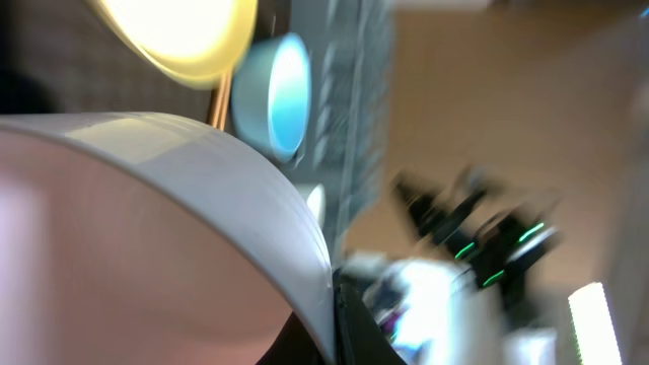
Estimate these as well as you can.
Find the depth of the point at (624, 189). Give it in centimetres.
It's 89.7 cm away.
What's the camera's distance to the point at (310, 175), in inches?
Approximately 17.7 in.
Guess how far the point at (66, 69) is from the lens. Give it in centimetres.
Depth: 16.8 cm.
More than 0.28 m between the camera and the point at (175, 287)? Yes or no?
no
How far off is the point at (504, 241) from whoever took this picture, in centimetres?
Depth: 46.1 cm.
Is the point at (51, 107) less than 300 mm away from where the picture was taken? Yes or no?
yes
